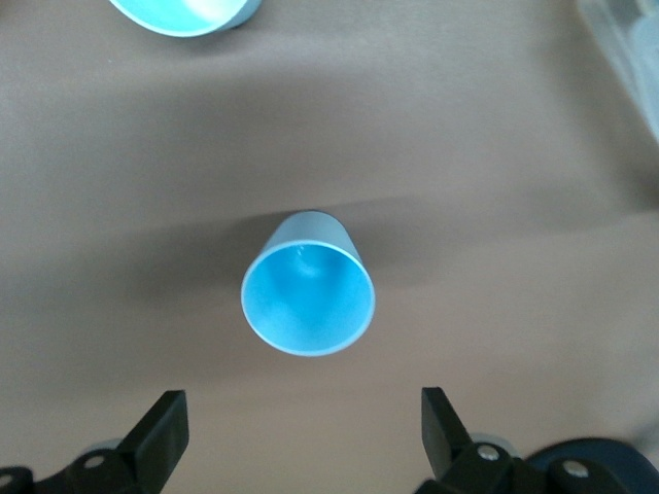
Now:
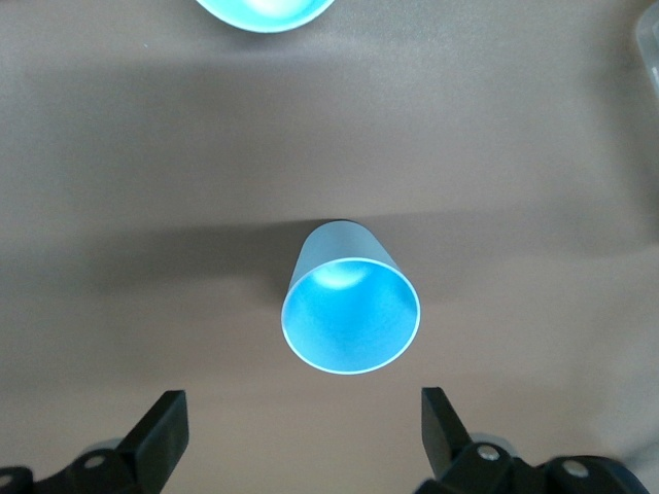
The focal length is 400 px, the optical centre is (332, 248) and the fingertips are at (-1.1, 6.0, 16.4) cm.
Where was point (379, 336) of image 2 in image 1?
[342, 316]
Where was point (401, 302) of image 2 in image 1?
[360, 283]
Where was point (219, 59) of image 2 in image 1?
[178, 67]
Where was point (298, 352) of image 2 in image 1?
[263, 336]
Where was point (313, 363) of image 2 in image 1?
[279, 346]
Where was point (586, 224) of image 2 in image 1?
[556, 198]
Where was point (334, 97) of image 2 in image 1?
[287, 93]
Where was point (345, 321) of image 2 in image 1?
[315, 306]
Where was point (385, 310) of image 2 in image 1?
[349, 292]
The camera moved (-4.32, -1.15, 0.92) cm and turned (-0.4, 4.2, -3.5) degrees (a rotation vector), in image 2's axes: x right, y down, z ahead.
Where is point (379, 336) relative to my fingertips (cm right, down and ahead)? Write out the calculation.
Match in image 1: (342, 316)
Lens distortion: small
Without the rotation = (342, 316) rotated by (0.4, -4.2, 3.5) degrees = (309, 313)
Disparity in x = 309 - 379 = -70 px
Pixels from centre = 309 - 332 = -23 px
Depth = (focal length * move right - pixels from centre * move ahead) / disparity = (400 * (-4.32) - (-23) * 0.92) / (-70) = (-1728 - (-21.16)) / (-70) = -1706.84 / (-70) = 24.4 cm
Right of the camera = (x - centre x) * depth / focal length = (379 - 332) * 24.4 / 400 = 2.9 cm
Down from the camera = (y - centre y) * depth / focal length = (336 - 248) * 24.4 / 400 = 5.4 cm
From the fingertips = (right, down, depth) - fingertips = (2.9, 5.4, 24.4) - (-1.1, 6.0, 16.4) = (4.0, -0.6, 8.0) cm
Between the fingers? no
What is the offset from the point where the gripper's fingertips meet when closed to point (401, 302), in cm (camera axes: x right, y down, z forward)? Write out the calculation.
Match in image 1: (360, 283)
Lens distortion: small
Without the rotation = (360, 283) rotated by (0.4, -4.2, 3.5) degrees = (329, 281)
Disparity in x = 329 - 401 = -72 px
Pixels from centre = 329 - 332 = -3 px
Depth = (focal length * move right - pixels from centre * move ahead) / disparity = (400 * (-4.32) - (-3) * 0.92) / (-72) = (-1728 - (-2.76)) / (-72) = -1725.24 / (-72) = 24.0 cm
Right of the camera = (x - centre x) * depth / focal length = (401 - 332) * 24.0 / 400 = 4.1 cm
Down from the camera = (y - centre y) * depth / focal length = (302 - 248) * 24.0 / 400 = 3.2 cm
From the fingertips = (right, down, depth) - fingertips = (4.1, 3.2, 24.0) - (-1.1, 6.0, 16.4) = (5.2, -2.8, 7.6) cm
Between the fingers? no
